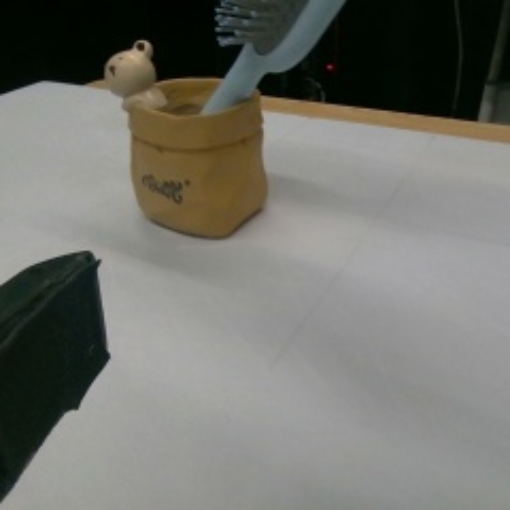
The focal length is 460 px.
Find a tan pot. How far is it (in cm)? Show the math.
Location: (198, 175)
Edge pixels: (131, 161), (259, 155)
Apparent span = √((259 - 131)² + (161 - 155)²) = 128 px
True span ≈ 7.6 cm
Depth = focal length · true span / apparent span = 460 · 7.6 / 128 = 27.3 cm
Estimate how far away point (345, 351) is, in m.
0.204
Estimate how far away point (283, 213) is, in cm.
30.3
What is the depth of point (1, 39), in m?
1.200
